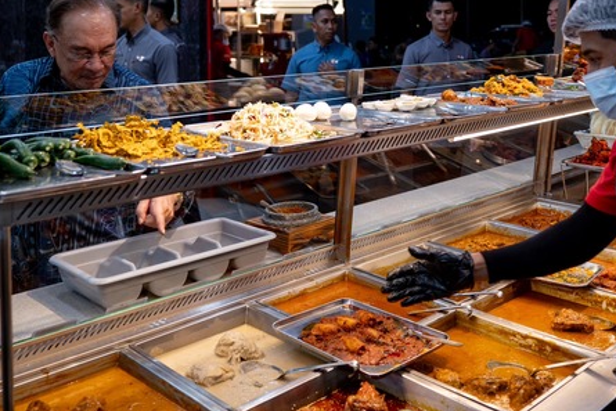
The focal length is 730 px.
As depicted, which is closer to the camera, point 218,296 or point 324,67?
point 218,296

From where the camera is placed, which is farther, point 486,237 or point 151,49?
point 151,49

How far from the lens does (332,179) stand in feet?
14.1

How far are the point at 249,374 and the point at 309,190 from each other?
2095mm

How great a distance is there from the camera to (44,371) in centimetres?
222

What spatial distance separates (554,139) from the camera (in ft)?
14.6

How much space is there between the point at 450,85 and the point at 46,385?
2.43m

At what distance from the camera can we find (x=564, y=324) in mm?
2829

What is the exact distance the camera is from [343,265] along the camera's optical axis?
10.4ft

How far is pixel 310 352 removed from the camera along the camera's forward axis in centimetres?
247

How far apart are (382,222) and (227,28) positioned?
8.59 m

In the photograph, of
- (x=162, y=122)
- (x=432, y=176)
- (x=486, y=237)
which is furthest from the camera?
(x=432, y=176)

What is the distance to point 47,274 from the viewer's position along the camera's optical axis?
2761 millimetres

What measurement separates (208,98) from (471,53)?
496 cm

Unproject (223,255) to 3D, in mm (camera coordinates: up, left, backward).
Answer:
(-180, 304, -2640)

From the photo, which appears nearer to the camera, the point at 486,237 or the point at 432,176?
the point at 486,237

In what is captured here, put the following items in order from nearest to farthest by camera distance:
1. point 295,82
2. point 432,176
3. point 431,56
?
1. point 295,82
2. point 432,176
3. point 431,56

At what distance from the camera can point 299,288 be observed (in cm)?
295

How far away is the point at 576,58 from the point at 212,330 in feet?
10.0

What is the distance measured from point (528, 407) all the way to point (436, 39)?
17.4 ft

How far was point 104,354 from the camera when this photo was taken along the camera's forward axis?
2.36 m

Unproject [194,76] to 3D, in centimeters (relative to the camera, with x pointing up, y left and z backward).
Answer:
(149, 131, -849)

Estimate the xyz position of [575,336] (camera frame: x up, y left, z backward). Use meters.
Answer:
(-0.51, -1.04, -2.79)
